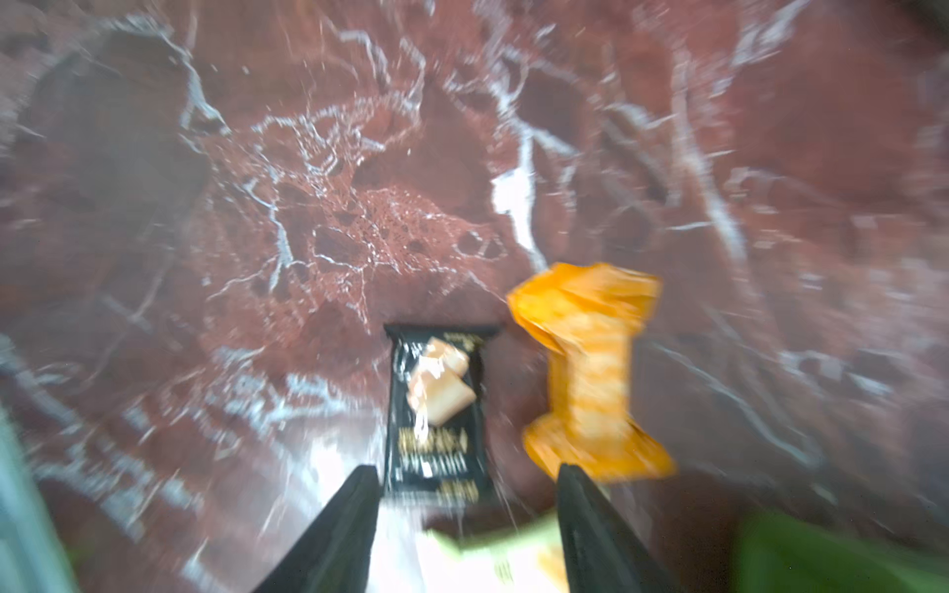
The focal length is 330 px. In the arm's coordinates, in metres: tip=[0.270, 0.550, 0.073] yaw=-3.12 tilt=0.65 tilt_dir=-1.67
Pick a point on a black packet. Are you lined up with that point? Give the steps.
Black packet: at (437, 404)
Going straight down, the gripper lands at: (458, 440)
Error right in the picture ≈ -0.009 m
Error up in the picture ≈ 0.014 m
Picture right, in the arm's axes = (cos(yaw), sin(yaw)) = (cos(-3.12), sin(-3.12)) = (-1.000, -0.022)
Picture up, in the arm's axes = (-sin(yaw), cos(yaw)) = (0.022, -1.000)
Move = error right × picture right + error up × picture up = -0.009 × (-1.000, -0.022) + 0.014 × (0.022, -1.000) = (0.009, -0.014) m
New position = tip + move = (0.270, 0.550) + (0.009, -0.014) = (0.279, 0.536) m
Length of the move = √(0.009² + (-0.014)²) = 0.017 m
Lined up (within 0.02 m)? 0.017 < 0.02, so yes
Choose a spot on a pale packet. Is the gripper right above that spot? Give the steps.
Pale packet: at (493, 551)
Going straight down, the gripper lands at: (458, 440)
Error right in the picture ≈ 0.015 m
Error up in the picture ≈ -0.040 m
Picture right, in the arm's axes = (cos(yaw), sin(yaw)) = (cos(-3.12), sin(-3.12)) = (-1.000, -0.022)
Picture up, in the arm's axes = (-sin(yaw), cos(yaw)) = (0.022, -1.000)
Move = error right × picture right + error up × picture up = 0.015 × (-1.000, -0.022) + (-0.040) × (0.022, -1.000) = (-0.016, 0.040) m
New position = tip + move = (0.270, 0.550) + (-0.016, 0.040) = (0.254, 0.590) m
Length of the move = √((-0.016)² + 0.040²) = 0.043 m
Lined up (within 0.02 m)? 0.043 ≥ 0.02, so no
